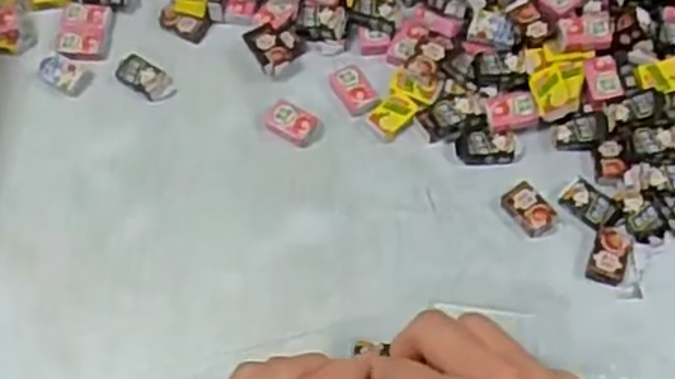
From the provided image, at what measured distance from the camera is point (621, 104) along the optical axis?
1.459 feet

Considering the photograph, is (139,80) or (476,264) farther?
(139,80)

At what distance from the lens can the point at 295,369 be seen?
1.226 ft

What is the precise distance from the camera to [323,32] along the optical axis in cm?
48.4

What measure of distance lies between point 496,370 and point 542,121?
0.149 metres

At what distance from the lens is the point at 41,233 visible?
451mm

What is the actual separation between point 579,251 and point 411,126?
0.352ft

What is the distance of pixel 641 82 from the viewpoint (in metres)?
0.452

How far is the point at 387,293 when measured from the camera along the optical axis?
1.411 ft

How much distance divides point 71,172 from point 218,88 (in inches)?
3.55

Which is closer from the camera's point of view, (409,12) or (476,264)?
(476,264)

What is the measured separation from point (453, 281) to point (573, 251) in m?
0.061

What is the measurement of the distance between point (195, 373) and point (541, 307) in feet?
0.549

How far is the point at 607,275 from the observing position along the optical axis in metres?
0.421

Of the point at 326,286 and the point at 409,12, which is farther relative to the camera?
the point at 409,12

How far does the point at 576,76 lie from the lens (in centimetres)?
45.0

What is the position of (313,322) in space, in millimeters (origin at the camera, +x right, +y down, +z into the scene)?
(-12, 64, 421)

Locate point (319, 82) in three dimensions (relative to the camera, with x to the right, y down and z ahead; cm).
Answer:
(-1.0, -5.9, 48.1)

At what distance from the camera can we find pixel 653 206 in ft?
1.422

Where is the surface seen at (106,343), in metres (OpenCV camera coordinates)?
(-0.111, 0.074, 0.424)

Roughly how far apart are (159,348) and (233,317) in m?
0.038
